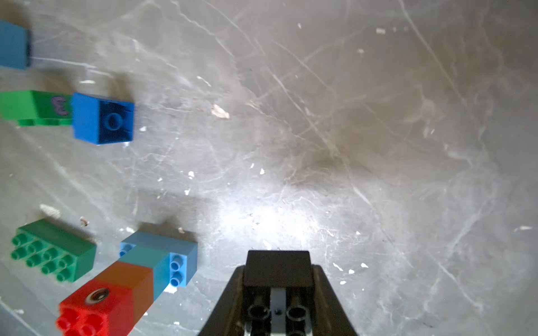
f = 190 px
Relative to where the jaws point in the wrist view, the black brick at pixel (278,261) is 15 millimetres up.
Seen from the wrist camera, the black brick at pixel (278,261) is offset from the fingertips by 1 millimetre right.
